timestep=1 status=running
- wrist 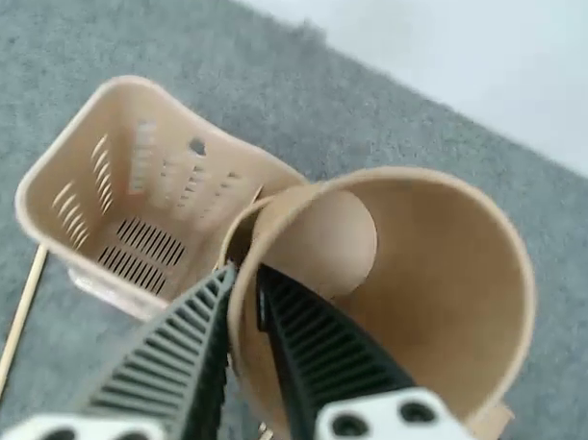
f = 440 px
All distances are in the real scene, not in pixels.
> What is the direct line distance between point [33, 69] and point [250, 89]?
156mm
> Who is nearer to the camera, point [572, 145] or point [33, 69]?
Point [33, 69]
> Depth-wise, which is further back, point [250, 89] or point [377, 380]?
Point [250, 89]
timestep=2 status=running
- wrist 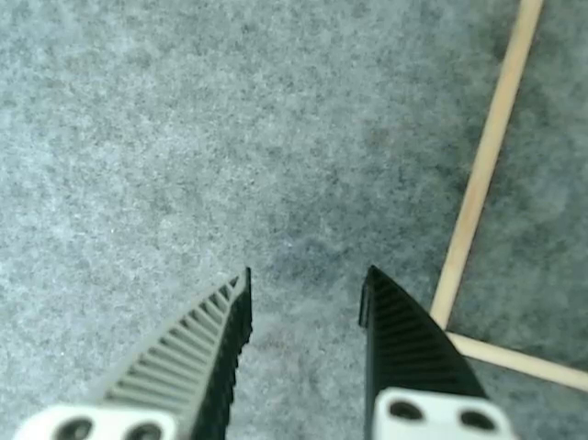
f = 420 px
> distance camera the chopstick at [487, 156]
111mm
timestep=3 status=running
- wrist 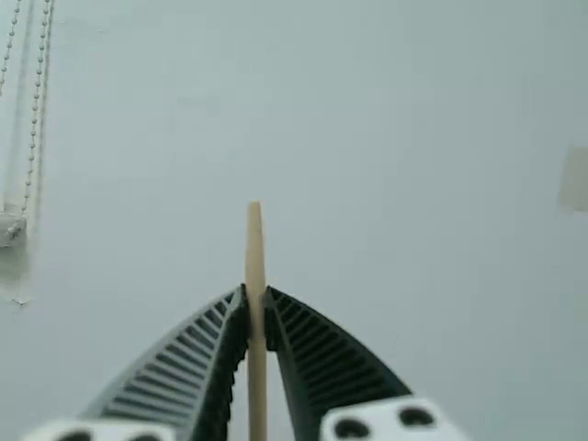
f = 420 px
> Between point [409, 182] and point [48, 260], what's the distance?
343mm
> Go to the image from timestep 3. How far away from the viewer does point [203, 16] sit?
365mm
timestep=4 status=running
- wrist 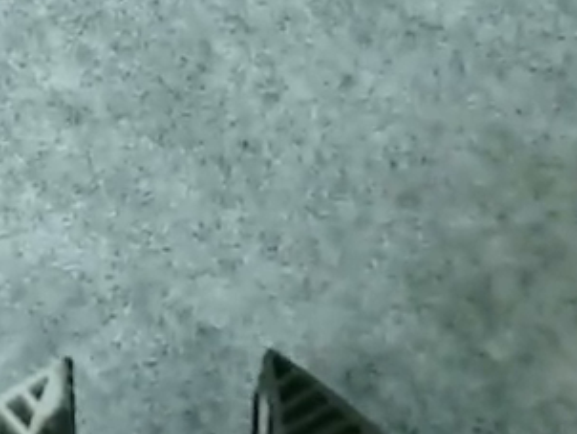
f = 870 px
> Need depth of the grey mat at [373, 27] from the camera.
161mm
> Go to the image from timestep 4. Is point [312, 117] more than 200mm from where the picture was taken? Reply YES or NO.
NO
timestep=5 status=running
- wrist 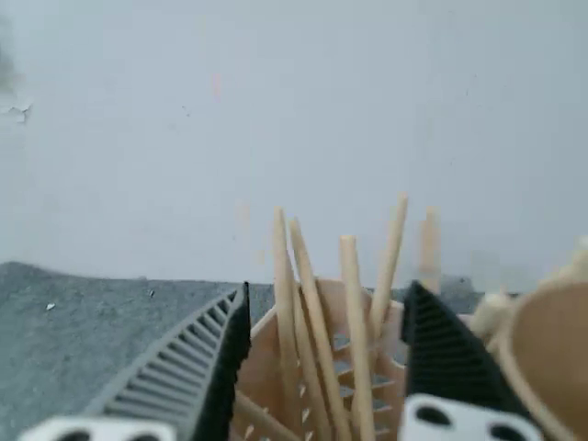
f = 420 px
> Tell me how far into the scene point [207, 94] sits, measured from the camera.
334mm
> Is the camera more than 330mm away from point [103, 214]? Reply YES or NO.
YES
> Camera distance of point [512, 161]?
331mm
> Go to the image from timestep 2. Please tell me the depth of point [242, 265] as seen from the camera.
125mm
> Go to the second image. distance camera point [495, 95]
109mm
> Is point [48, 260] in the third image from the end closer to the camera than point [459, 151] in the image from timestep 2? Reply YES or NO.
NO
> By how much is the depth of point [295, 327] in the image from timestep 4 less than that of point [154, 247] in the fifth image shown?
291mm
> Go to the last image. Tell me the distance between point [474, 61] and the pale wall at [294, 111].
133mm
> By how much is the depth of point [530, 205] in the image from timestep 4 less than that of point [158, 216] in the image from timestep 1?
147mm
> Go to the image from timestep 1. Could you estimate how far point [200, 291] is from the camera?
112mm
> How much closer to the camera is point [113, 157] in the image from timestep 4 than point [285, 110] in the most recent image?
184mm
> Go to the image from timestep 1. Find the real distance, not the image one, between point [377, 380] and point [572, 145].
468mm
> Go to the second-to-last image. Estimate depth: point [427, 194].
157mm
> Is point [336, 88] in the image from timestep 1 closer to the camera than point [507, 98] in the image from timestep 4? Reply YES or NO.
NO
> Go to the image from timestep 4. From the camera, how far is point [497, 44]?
164mm
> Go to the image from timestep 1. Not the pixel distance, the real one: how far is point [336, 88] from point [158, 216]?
192mm
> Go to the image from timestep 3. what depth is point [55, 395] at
409mm
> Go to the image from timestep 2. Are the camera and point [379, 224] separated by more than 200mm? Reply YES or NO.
NO
